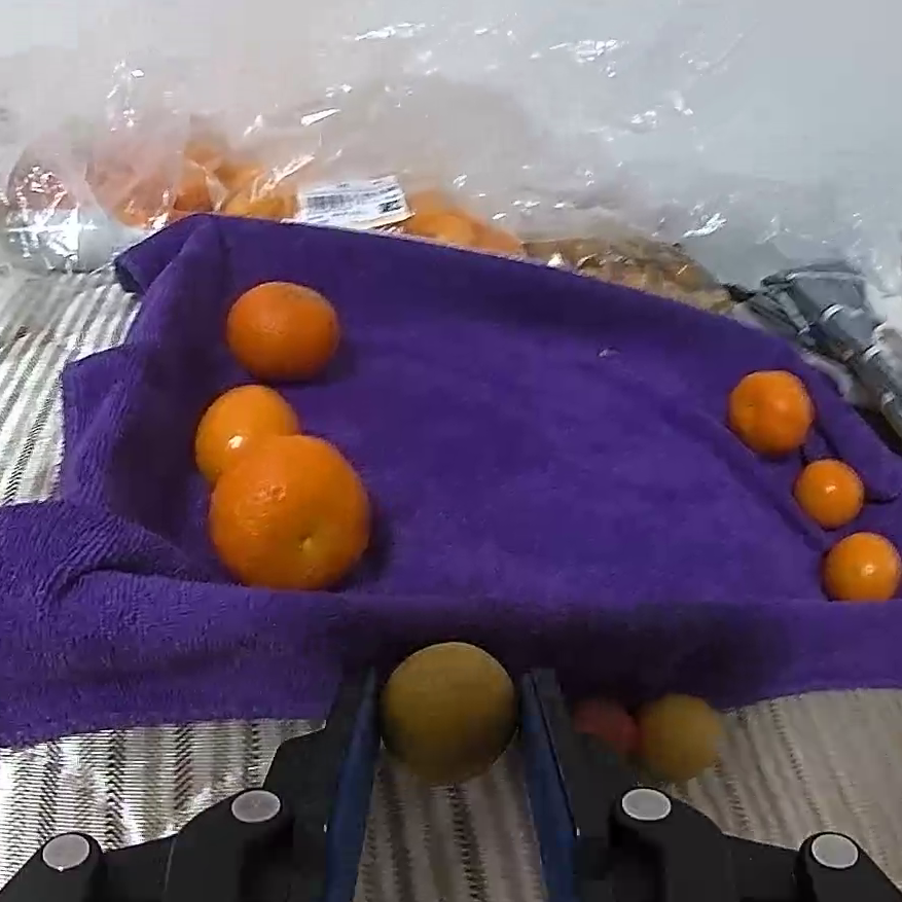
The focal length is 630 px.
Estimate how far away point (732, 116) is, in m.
0.38
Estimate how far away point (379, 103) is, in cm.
30.5
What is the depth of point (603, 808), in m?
0.08
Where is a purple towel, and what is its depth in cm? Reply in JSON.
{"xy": [569, 504], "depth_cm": 21.6}
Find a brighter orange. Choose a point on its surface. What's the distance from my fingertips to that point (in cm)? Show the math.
Where the fingertips would meet: pixel (446, 687), depth ≈ 13.1 cm
Brighter orange: pixel (289, 518), depth ≈ 13.9 cm
Ahead = object depth - fingertip depth = 13.9 - 13.1 = 0.8 cm
Right of the fingertips ≈ -3.5 cm
Down from the fingertips ≈ -3.6 cm
Straight-line distance = √(ahead² + right² + down²) = √(0.8² + (-3.5)² + (-3.6)²) = 5.1 cm
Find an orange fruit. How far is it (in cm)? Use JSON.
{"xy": [283, 332], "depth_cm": 20.5}
